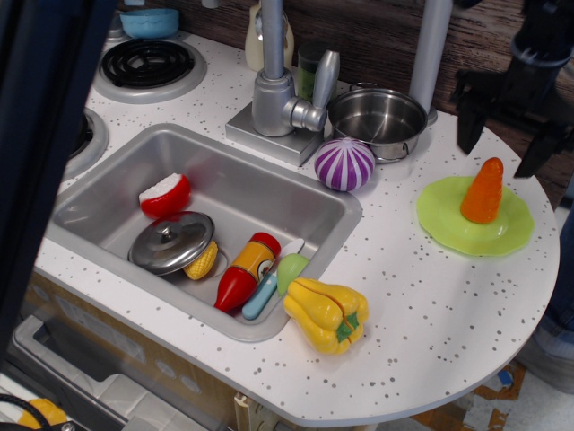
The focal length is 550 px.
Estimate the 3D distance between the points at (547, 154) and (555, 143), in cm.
1.2
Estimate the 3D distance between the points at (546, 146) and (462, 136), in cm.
6.6
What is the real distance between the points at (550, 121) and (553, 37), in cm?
8.4
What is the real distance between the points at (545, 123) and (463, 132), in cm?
6.1
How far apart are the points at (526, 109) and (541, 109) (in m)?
0.010
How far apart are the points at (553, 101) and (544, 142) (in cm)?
3.0
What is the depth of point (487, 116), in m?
0.430
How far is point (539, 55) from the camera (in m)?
0.363
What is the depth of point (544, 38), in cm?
35.4
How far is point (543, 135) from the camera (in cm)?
40.7
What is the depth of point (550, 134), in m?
0.402
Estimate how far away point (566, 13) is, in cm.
33.4
